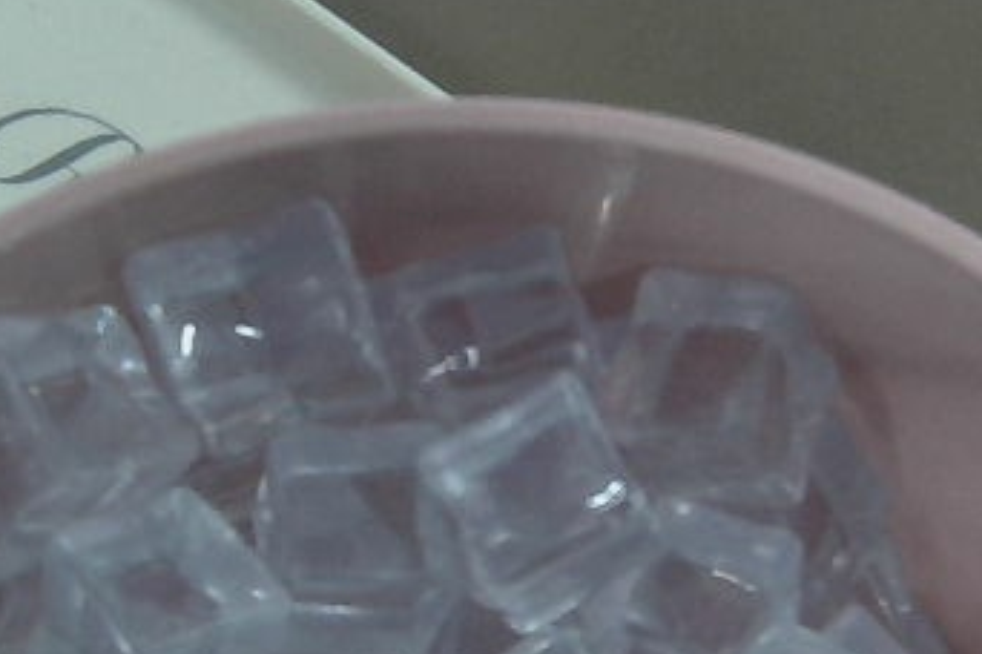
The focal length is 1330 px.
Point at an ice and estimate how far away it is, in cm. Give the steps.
Location: (541, 503)
Opposite edges: (488, 415), (588, 596)
Apparent size = √((588 − 488)² + (596 − 415)²) = 207 px
True size ≈ 2.5 cm
Distance from the camera = focal length × true size ÷ apparent size = 1330 × 2.5 ÷ 207 = 16.1 cm
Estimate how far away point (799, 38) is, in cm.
23.4
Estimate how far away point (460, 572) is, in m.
0.158
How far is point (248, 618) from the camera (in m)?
0.151
